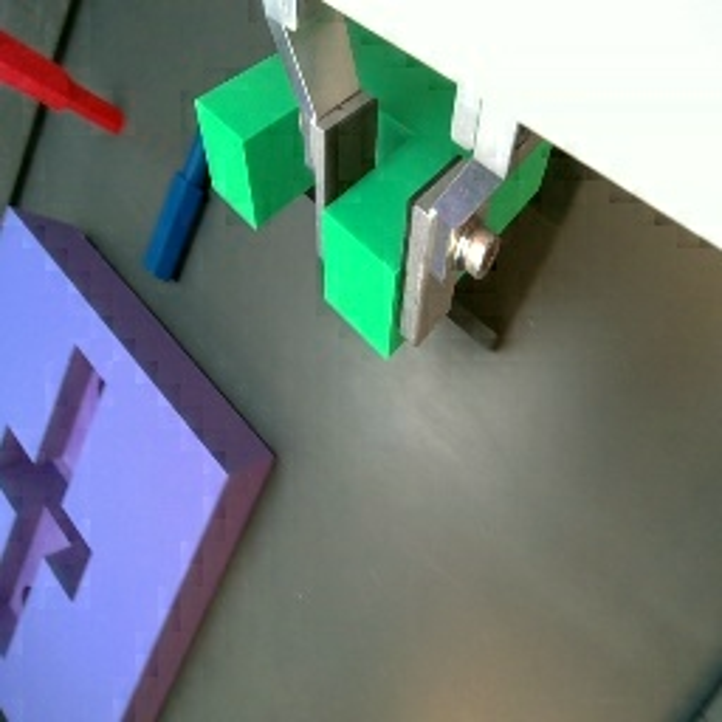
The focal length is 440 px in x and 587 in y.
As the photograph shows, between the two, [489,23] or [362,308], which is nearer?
[489,23]

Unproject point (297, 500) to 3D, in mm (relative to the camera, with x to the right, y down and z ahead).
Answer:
(-36, 67, 289)

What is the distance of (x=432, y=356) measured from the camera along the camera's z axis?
256 millimetres

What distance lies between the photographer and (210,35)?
0.313 metres

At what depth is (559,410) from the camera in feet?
0.759

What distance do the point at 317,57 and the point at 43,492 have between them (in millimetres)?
336

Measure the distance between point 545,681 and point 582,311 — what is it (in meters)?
0.149

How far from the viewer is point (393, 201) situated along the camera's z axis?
0.151m

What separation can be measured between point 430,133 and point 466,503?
15.2 centimetres

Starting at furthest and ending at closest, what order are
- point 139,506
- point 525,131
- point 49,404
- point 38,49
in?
point 38,49, point 49,404, point 139,506, point 525,131

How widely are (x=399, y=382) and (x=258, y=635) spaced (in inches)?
6.48

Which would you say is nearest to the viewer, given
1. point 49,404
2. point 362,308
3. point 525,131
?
point 525,131

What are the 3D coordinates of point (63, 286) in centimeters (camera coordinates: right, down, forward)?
(-19.2, -3.9, 29.1)

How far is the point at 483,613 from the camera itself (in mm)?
246

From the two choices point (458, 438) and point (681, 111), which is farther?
point (458, 438)

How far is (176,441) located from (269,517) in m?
0.075

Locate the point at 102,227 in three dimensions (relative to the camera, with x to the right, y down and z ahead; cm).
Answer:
(-20.1, -8.3, 35.3)

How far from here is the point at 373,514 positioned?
270mm

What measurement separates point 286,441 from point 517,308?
15.5 centimetres

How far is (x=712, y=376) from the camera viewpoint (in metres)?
0.207

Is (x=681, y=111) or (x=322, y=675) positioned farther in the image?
(x=322, y=675)

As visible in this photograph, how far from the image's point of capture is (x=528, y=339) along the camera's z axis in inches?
9.32

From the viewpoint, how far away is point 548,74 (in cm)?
6.6
